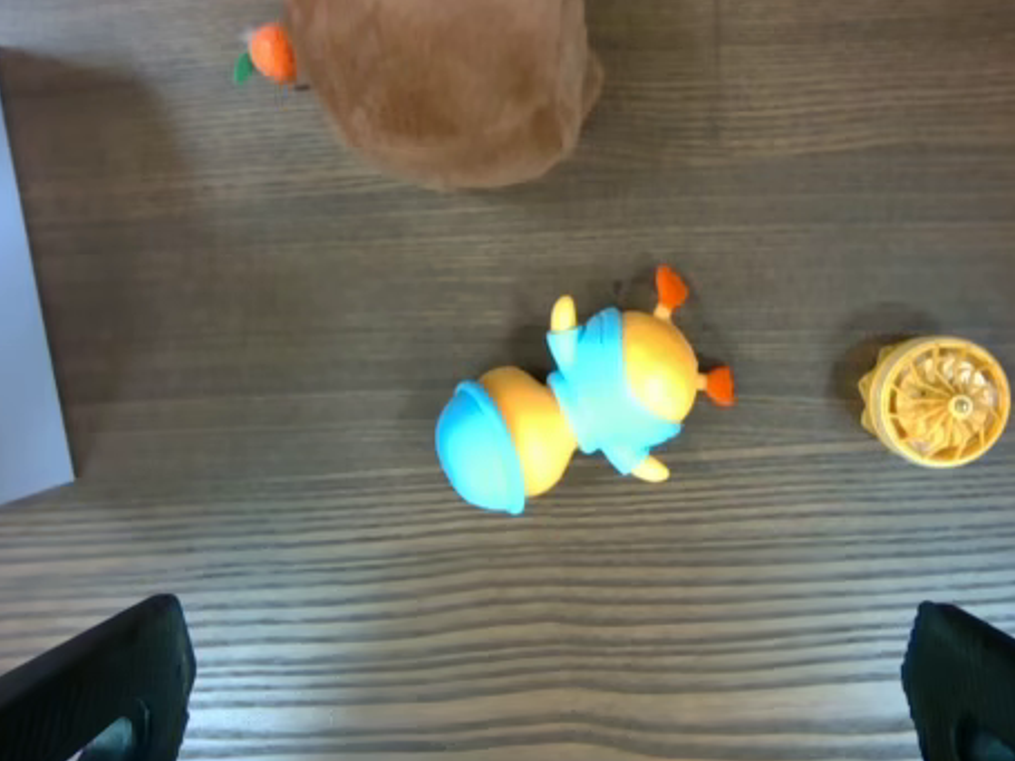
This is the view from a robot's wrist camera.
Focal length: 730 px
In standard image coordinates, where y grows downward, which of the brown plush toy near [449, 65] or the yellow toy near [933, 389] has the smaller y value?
The brown plush toy

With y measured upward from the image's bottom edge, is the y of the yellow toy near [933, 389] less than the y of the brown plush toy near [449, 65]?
Yes

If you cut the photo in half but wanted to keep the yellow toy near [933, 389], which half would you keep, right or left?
Right

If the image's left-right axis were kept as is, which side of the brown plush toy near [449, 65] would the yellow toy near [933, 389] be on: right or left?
Right

